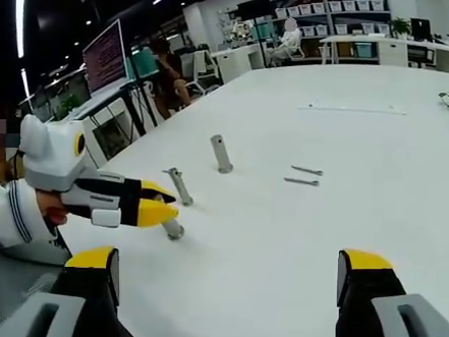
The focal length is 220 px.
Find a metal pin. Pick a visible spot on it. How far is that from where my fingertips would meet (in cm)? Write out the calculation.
Where the fingertips would meet: at (224, 255), depth ≈ 12.5 cm
Metal pin: at (225, 167), depth ≈ 36.7 cm
Ahead = object depth − fingertip depth = 36.7 − 12.5 = 24.2 cm
Right of the fingertips ≈ 0.9 cm
Down from the fingertips ≈ -4.4 cm
Straight-line distance = √(ahead² + right² + down²) = √(24.2² + 0.9² + (-4.4)²) = 24.6 cm
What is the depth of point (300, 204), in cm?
26.0
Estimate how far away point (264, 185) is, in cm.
31.3
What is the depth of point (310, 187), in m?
0.280
